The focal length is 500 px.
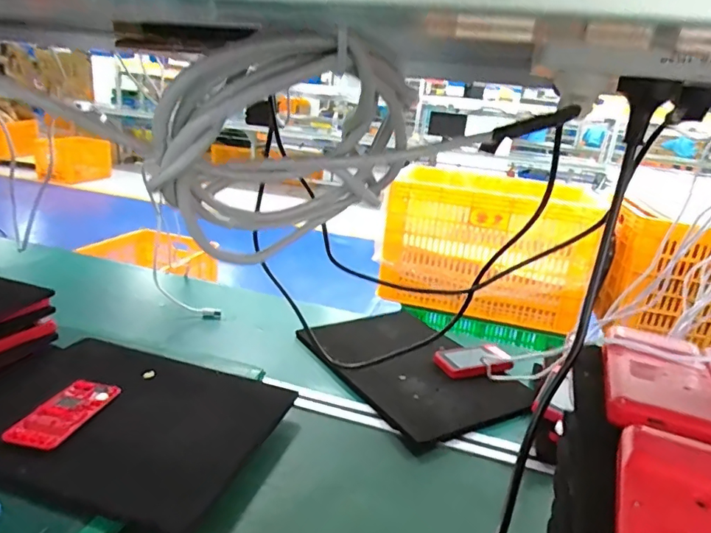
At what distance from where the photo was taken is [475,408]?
2.289 ft

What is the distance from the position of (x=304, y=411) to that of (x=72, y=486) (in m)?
0.266

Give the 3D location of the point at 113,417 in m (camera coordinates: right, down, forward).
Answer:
(-0.288, 0.180, 0.590)

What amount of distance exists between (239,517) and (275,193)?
0.369m

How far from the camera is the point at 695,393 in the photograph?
0.987 ft

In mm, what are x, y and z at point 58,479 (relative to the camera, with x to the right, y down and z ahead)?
(-304, 219, 508)

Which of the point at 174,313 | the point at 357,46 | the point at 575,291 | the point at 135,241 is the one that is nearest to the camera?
the point at 357,46

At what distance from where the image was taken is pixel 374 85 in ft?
0.742

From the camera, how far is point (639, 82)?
333mm

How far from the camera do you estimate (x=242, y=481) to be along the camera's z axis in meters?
0.537

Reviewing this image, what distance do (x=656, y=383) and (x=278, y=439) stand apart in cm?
43.0

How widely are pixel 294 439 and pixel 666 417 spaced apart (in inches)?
17.26

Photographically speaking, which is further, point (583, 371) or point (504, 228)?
point (504, 228)

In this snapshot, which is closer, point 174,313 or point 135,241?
point 174,313

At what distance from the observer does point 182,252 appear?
8.833 feet

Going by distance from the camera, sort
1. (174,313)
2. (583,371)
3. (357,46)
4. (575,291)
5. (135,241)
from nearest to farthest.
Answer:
(357,46), (583,371), (174,313), (575,291), (135,241)

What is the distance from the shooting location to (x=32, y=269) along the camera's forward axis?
1.223 m

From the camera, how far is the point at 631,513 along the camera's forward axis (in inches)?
8.45

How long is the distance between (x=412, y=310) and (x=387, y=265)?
0.585 feet

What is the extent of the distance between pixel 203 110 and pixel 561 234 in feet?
4.827

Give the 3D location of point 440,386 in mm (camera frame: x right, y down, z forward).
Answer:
(128, 182, 747)

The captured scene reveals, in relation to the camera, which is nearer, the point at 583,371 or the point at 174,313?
the point at 583,371

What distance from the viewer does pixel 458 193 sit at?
5.076 ft
